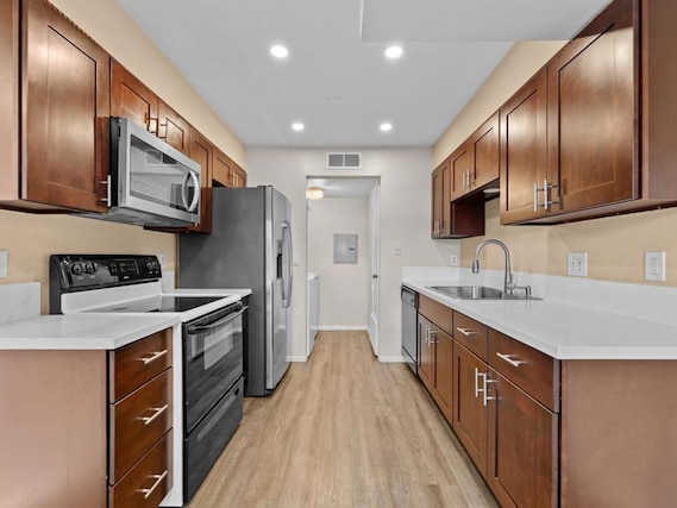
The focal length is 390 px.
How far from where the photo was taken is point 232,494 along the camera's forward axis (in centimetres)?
194

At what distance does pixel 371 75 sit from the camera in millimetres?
2765

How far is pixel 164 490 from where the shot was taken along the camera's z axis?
1.70 m

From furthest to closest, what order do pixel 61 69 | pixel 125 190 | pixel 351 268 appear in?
pixel 351 268, pixel 125 190, pixel 61 69

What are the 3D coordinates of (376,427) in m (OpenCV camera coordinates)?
(0.26, 1.20, 2.67)

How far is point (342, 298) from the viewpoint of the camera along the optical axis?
6.26 metres

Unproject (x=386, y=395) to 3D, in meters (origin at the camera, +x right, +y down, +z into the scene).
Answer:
(0.41, 1.21, 3.30)

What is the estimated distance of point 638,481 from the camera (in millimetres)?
1206

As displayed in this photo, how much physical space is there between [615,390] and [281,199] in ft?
9.44

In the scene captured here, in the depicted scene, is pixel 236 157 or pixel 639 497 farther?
pixel 236 157

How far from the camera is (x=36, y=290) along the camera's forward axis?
1.70m

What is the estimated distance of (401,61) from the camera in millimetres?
2570

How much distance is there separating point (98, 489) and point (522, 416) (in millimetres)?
1536

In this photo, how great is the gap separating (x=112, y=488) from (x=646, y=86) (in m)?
2.26

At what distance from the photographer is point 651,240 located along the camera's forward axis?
1.61 meters

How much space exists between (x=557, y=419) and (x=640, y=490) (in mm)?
326

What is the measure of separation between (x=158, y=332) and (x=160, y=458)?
0.54m

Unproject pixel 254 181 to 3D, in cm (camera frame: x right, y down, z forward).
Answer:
(-96, -83, 442)

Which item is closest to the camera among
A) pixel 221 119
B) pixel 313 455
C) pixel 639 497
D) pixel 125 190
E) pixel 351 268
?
pixel 639 497

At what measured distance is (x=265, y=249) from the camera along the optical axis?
128 inches

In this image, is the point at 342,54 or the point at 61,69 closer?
the point at 61,69

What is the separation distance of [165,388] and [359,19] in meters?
2.13

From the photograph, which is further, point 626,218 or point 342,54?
point 342,54
